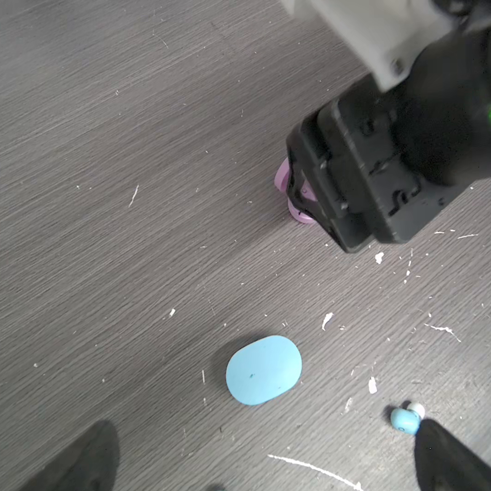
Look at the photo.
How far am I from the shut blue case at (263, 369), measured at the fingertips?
about 135 millimetres
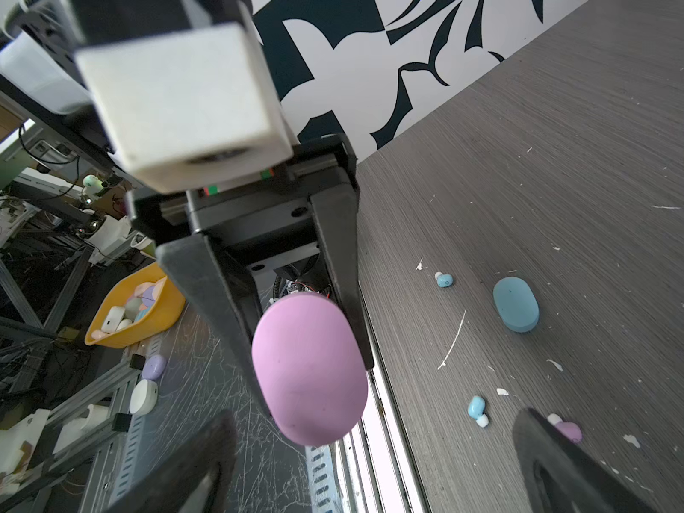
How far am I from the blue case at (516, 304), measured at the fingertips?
about 268 millimetres
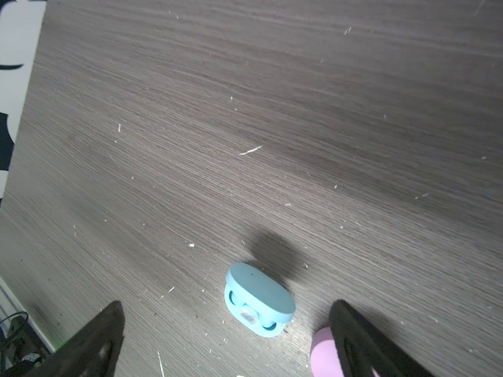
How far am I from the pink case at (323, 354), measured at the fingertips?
about 119 millimetres
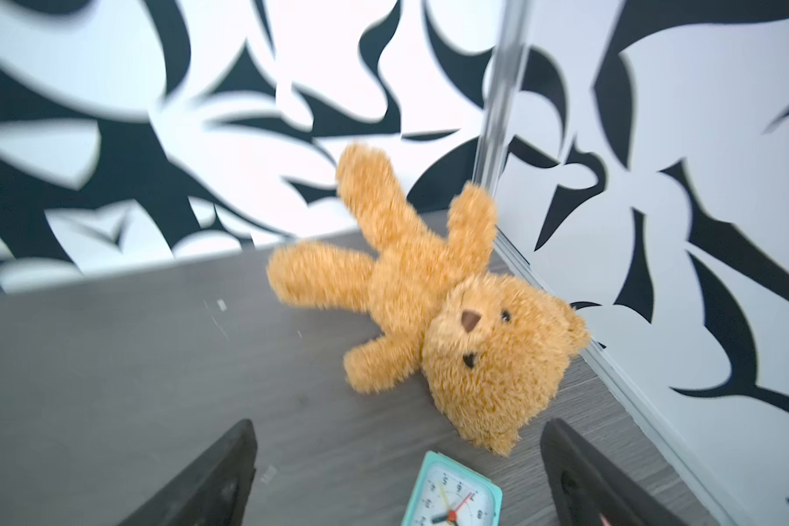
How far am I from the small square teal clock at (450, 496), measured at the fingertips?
about 168 millimetres
